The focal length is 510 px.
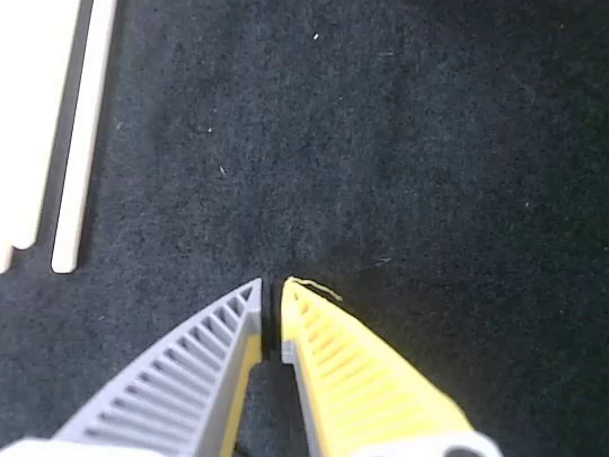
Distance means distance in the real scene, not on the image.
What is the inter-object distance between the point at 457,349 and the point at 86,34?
131 mm

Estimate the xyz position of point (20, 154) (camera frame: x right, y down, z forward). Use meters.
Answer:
(-0.078, -0.020, 0.139)

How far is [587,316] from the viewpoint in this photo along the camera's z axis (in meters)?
0.136

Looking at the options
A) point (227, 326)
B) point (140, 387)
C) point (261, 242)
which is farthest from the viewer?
point (261, 242)

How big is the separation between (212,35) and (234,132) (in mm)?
29

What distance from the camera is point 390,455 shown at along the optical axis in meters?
0.073

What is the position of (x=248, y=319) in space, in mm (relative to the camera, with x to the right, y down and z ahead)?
(-12, 20, 113)

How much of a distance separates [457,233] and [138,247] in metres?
0.086

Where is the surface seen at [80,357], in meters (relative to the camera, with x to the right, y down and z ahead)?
(-0.060, 0.034, 0.137)

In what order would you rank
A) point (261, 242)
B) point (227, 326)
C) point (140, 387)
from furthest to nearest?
point (261, 242) > point (227, 326) > point (140, 387)

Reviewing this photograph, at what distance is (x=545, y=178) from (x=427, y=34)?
0.167 feet

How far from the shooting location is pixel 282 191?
0.140m

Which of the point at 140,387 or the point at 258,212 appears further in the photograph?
the point at 258,212

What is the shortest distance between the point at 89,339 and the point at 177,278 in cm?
2.8

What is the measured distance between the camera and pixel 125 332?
13.7cm

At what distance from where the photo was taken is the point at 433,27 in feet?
0.468

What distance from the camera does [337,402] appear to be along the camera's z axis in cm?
9.0

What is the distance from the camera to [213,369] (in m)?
0.098

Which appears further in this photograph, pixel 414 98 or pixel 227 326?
pixel 414 98

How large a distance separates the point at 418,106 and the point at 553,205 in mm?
44

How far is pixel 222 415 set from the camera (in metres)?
0.094

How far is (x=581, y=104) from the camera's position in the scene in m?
0.140

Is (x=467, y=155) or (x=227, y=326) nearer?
(x=227, y=326)
